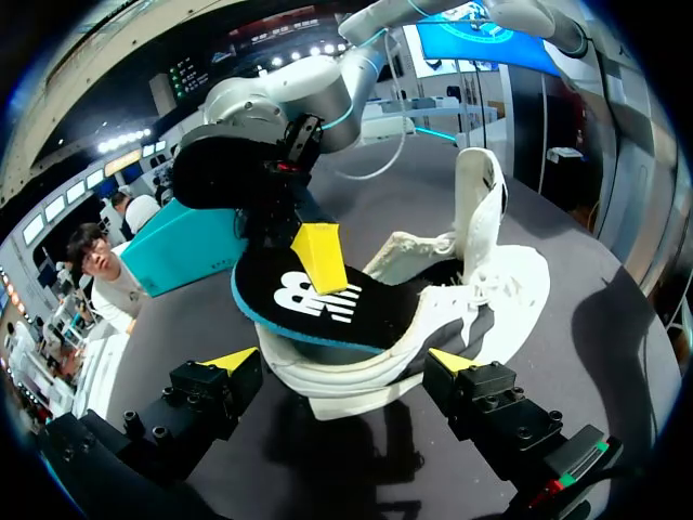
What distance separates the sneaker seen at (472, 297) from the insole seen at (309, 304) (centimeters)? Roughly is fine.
~11 cm
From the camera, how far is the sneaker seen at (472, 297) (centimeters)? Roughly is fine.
~13 cm
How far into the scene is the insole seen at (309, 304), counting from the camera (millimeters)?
~115 mm
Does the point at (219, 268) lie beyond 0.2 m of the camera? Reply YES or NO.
YES
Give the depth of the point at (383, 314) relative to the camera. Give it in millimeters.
~133 mm
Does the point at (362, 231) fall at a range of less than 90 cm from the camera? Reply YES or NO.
YES
